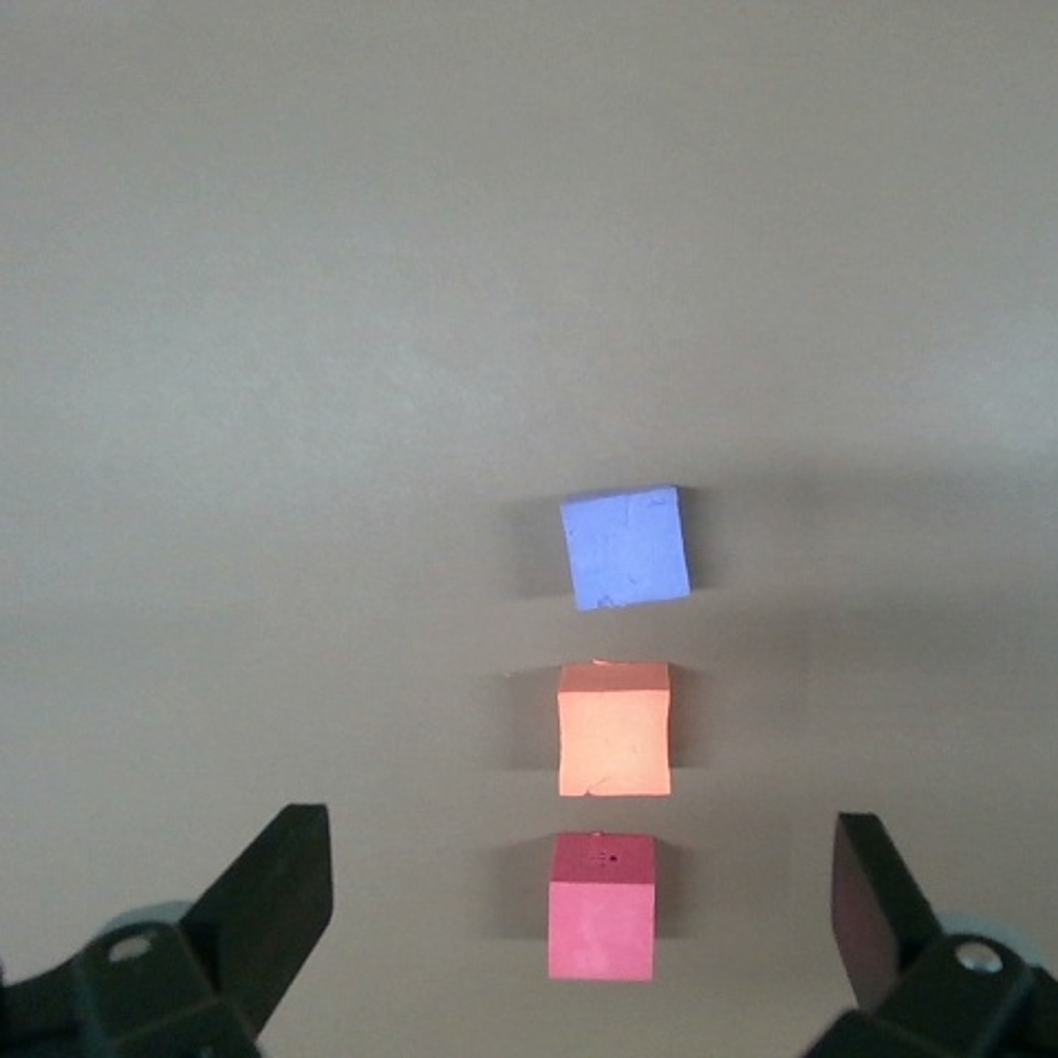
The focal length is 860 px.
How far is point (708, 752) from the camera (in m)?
0.530
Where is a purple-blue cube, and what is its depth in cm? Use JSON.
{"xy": [627, 547], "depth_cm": 45.6}
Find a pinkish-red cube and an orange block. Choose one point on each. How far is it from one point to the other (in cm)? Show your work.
Pinkish-red cube: pixel (605, 907), depth ≈ 48.0 cm
Orange block: pixel (618, 732), depth ≈ 46.5 cm
Gap across the image ≈ 10.2 cm
Depth gap = 48.0 - 46.5 = 1.5 cm
Straight-line distance = sqrt(gap across the image^2 + depth gap^2) = sqrt(10.2^2 + 1.5^2) = 10.3 cm
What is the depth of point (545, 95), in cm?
48.3
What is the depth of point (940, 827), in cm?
53.7
